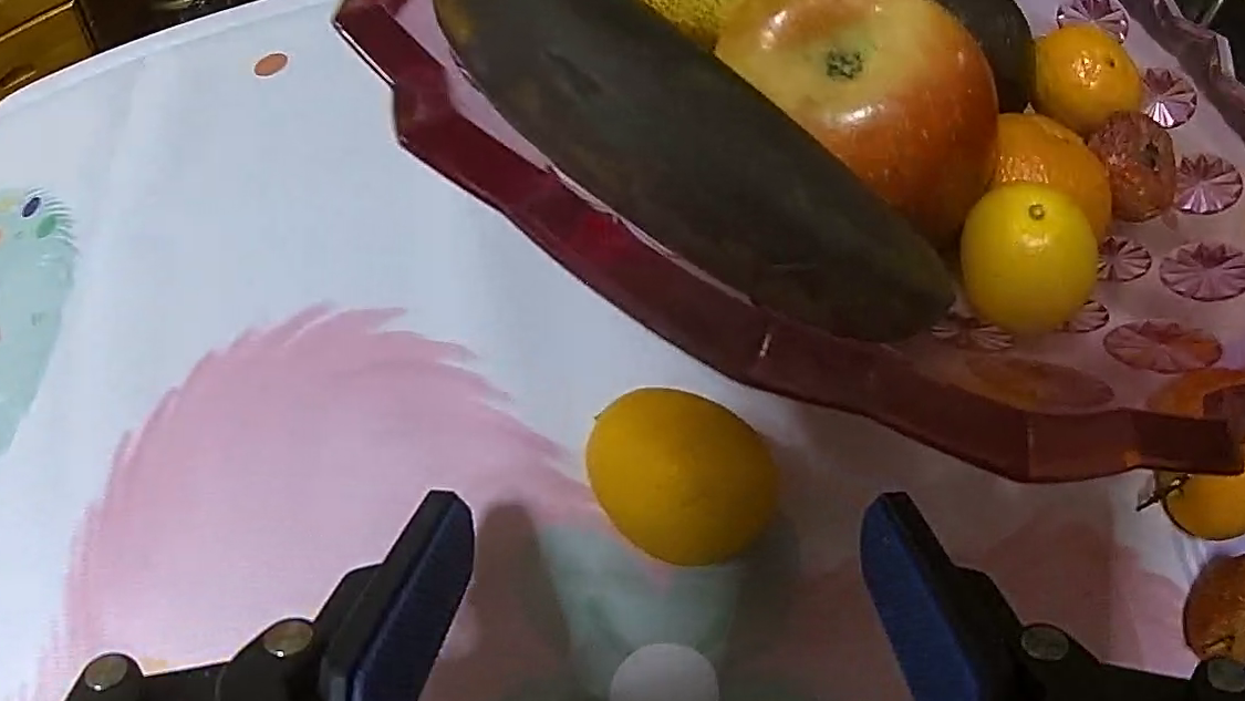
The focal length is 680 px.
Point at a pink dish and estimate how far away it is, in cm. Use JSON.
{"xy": [1213, 286], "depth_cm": 13.0}
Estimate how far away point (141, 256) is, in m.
0.151
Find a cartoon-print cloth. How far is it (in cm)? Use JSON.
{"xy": [205, 331], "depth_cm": 14.3}
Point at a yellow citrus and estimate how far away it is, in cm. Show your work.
Location: (684, 476)
Edge pixels: (598, 418), (759, 533)
Size in pixels = √((759 − 598)² + (533 − 418)²) = 198 px
Physical size ≈ 3.6 cm
Depth = focal length × physical size / size in pixels = 680 × 3.6 / 198 = 12.4 cm
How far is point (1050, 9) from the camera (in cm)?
21.2
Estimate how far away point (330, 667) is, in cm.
6.7
